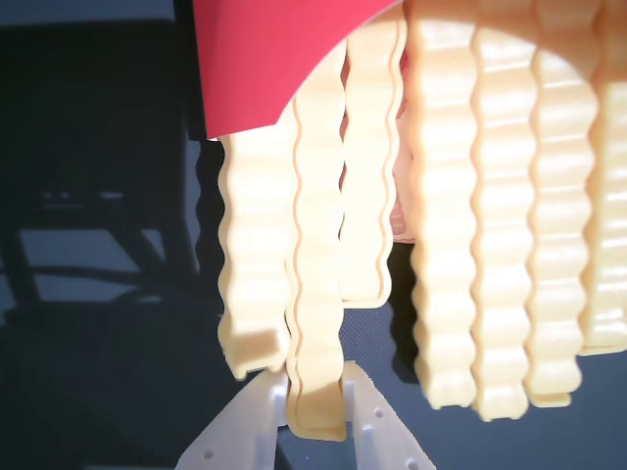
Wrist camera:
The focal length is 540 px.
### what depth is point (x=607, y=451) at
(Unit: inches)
Roughly 5.8 in

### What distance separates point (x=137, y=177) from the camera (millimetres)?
Roughly 129 mm

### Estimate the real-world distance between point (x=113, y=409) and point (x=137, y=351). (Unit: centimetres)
Roughly 2.7 cm

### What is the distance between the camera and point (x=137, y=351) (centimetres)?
Roughly 14.1 cm

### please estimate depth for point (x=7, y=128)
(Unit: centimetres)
Roughly 12.7 cm

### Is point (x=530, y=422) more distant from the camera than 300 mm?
No

